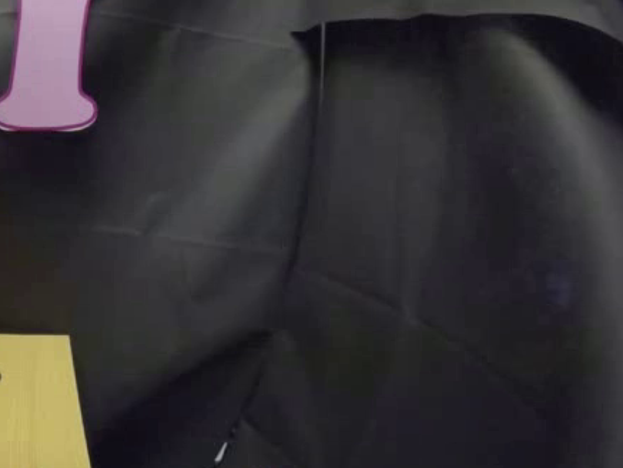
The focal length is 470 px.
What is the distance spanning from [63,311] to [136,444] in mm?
392

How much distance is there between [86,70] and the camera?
0.649 metres

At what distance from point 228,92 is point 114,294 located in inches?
17.79

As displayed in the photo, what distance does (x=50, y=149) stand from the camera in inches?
25.39

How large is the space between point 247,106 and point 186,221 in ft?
0.854

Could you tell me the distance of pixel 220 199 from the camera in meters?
0.809

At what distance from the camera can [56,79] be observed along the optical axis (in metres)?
0.625

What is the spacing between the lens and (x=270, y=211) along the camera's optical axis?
875 millimetres

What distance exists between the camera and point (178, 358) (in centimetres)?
83.3

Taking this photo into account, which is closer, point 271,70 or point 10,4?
point 10,4

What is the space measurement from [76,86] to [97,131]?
0.093 meters

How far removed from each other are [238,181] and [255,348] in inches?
14.98

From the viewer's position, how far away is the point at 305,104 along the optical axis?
852mm

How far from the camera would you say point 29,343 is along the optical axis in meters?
0.658

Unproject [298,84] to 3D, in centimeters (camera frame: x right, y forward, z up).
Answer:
(-0.4, 84.3, 31.3)

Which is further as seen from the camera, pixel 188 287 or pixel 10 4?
pixel 188 287

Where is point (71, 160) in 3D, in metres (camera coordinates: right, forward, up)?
(-0.364, 0.668, 0.145)

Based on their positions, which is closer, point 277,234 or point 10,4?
point 10,4

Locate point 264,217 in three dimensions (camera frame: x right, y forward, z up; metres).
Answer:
(-0.085, 0.871, 0.035)

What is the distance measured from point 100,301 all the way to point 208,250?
8.62 inches

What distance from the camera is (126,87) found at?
2.264 feet
